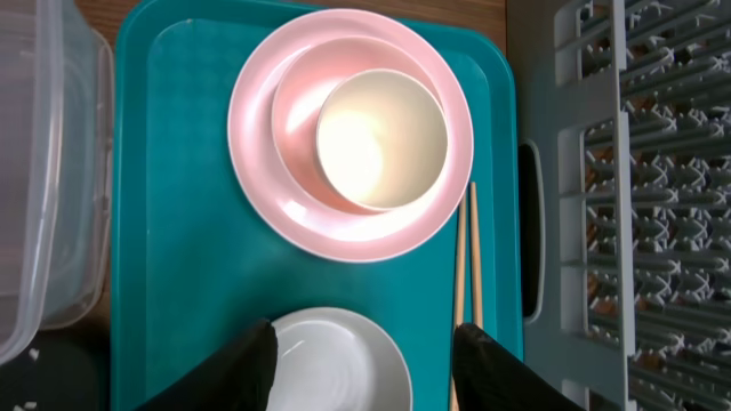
The planar move that aligns the end effector with the pink bowl at (346, 56) is 13 mm left and 53 mm up.
With respect to the fingers, the small white cup at (379, 182) is located on the right.
Only counting the approach direction, the small white cup at (379, 182) is forward of the fingertip plane by 190 mm.
The pale-pink plate at (340, 235) lies roughly 178 mm from the fingertips.
Counting only the direction the gripper points, the pink bowl at (346, 56) is ahead of the jaw tips by 199 mm.
